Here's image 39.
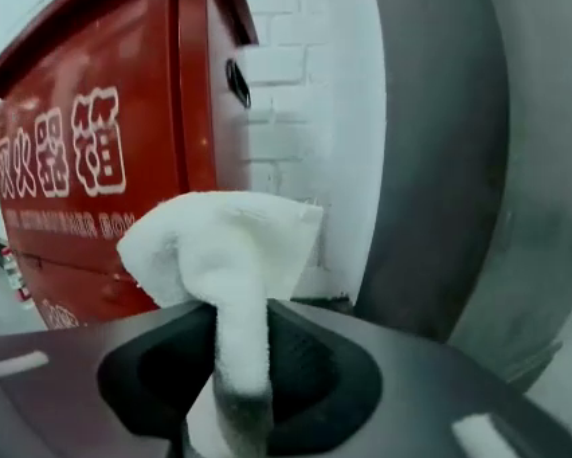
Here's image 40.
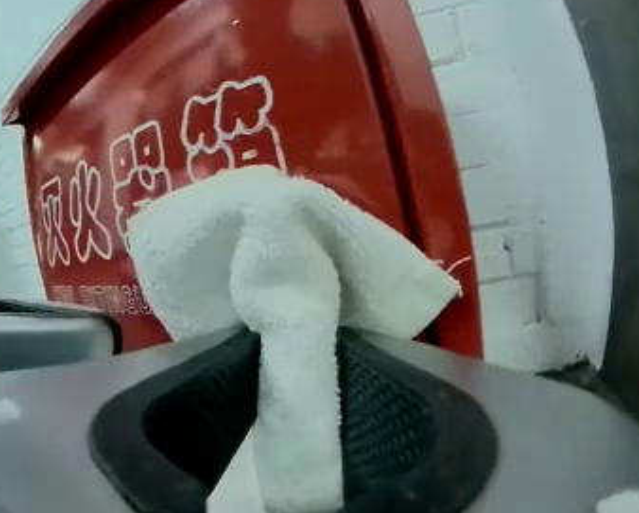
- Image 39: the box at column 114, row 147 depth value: 95 mm
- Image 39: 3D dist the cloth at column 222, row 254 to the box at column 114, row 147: 103 mm
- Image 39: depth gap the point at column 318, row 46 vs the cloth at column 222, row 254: 169 mm
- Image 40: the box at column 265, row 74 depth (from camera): 97 mm
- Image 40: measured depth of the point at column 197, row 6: 96 mm
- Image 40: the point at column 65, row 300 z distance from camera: 185 mm
